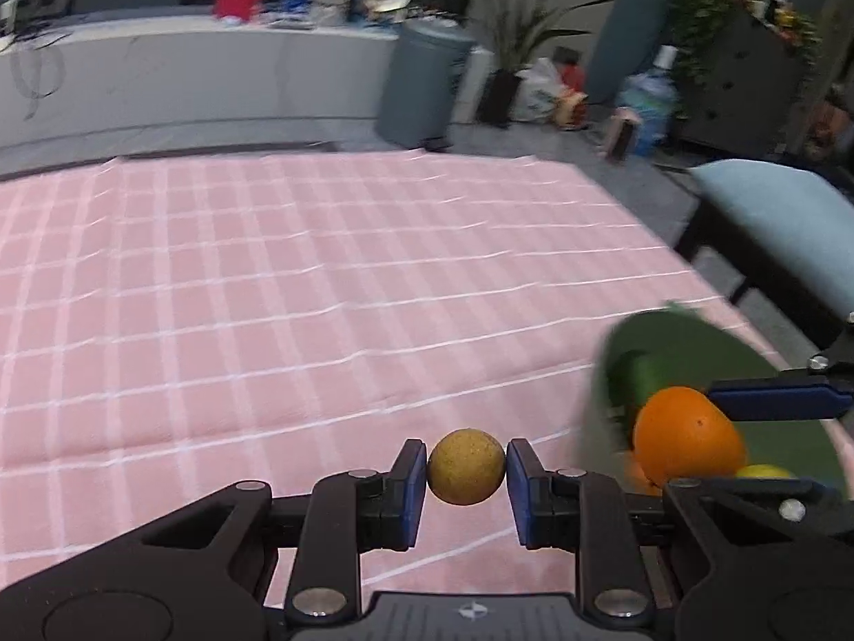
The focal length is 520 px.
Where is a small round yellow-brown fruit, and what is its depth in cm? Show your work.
Position in the image: (465, 477)
Edge pixels: (466, 429), (466, 506)
Span in pixels = 506 − 429 = 77 px
True span ≈ 2.4 cm
Depth = focal length × true span / span in pixels = 520 × 2.4 / 77 = 16.2 cm
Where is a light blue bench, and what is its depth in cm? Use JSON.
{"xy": [807, 229], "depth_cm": 57.8}
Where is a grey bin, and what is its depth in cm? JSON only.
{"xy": [421, 83], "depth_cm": 135.6}
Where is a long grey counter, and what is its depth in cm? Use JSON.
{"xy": [147, 76], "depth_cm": 106.9}
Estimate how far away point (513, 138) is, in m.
1.805
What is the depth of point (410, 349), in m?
0.333
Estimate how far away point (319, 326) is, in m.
0.323
